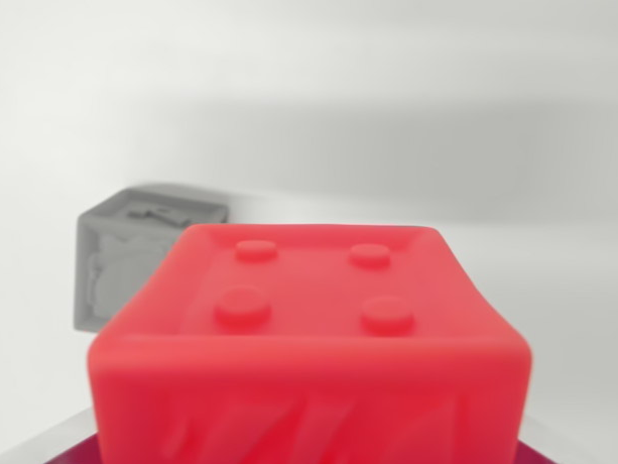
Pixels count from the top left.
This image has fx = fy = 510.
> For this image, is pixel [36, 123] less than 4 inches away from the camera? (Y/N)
N
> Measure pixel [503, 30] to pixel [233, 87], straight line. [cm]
~13.0 centimeters
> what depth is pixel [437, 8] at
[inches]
~9.4 inches
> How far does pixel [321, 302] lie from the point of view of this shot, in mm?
~76 millimeters
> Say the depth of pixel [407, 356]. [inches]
~2.6 inches
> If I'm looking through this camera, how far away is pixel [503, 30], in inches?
~9.4 inches
